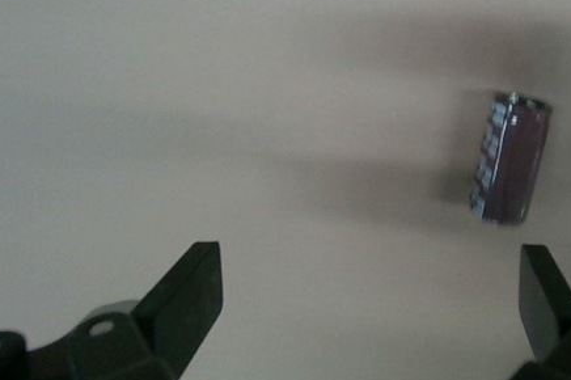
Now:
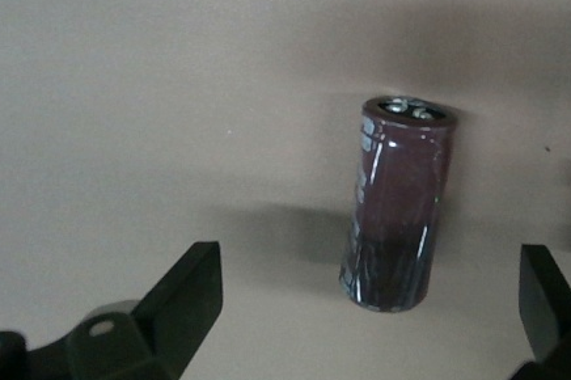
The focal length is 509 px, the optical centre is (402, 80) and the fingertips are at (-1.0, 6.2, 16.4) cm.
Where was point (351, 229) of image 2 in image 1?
[479, 178]
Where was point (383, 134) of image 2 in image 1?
[510, 116]
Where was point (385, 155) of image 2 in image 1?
[511, 130]
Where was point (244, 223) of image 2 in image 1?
[399, 176]
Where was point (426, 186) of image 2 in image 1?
[534, 149]
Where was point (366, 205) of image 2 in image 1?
[498, 161]
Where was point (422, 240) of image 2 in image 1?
[529, 183]
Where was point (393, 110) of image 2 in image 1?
[513, 101]
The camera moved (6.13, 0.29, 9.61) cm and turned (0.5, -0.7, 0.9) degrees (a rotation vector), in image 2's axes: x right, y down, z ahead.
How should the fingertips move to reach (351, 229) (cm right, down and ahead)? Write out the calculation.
Match in image 1: (479, 178)
Lens distortion: small
Corrected for the turn = (479, 178) rotated by (-0.5, 0.7, -0.9) degrees = (487, 182)
Shift in x = 487 - 351 = 136 px
Pixels from centre = 487 - 402 = 85 px
Depth = (focal length * move right - pixels from centre * move ahead) / shift = (509 * 6.13 - 85 * 9.61) / 136 = (3120.17 - 816.85) / 136 = 2303.32 / 136 = 16.9 cm
Right of the camera = (x - centre x) * depth / focal length = (351 - 402) * 16.9 / 509 = -1.7 cm
Down from the camera = (y - centre y) * depth / focal length = (229 - 80) * 16.9 / 509 = 4.9 cm
Offset = (right, down, depth) - fingertips = (-1.7, 4.9, 16.9) - (-1.0, 6.2, 16.4) = (-0.7, -1.3, 0.5) cm
Between the fingers? maybe
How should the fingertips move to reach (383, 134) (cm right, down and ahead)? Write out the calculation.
Match in image 1: (510, 116)
Lens distortion: small
Corrected for the turn = (510, 116) rotated by (-0.5, 0.7, -0.9) degrees = (517, 119)
Shift in x = 517 - 383 = 134 px
Pixels from centre = 517 - 402 = 115 px
Depth = (focal length * move right - pixels from centre * move ahead) / shift = (509 * 6.13 - 115 * 9.61) / 134 = (3120.17 - 1105.15) / 134 = 2015.02 / 134 = 15.0 cm
Right of the camera = (x - centre x) * depth / focal length = (383 - 402) * 15.0 / 509 = -0.6 cm
Down from the camera = (y - centre y) * depth / focal length = (134 - 80) * 15.0 / 509 = 1.6 cm
Offset = (right, down, depth) - fingertips = (-0.6, 1.6, 15.0) - (-1.0, 6.2, 16.4) = (0.4, -4.6, -1.4) cm
Between the fingers? no
